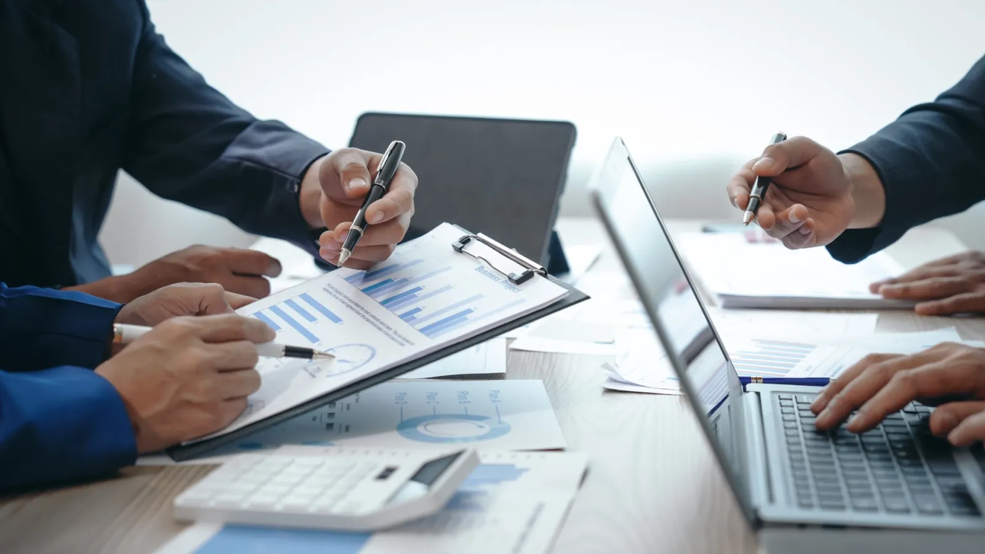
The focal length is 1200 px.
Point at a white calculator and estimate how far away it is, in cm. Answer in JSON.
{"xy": [328, 488], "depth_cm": 65.9}
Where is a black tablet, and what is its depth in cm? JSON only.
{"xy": [481, 173], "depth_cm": 114.4}
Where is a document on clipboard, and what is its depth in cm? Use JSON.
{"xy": [390, 321], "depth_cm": 79.8}
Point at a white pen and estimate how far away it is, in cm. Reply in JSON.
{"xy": [263, 349], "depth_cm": 76.3}
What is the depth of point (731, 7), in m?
1.477
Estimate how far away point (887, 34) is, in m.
1.459
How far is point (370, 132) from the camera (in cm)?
120.0
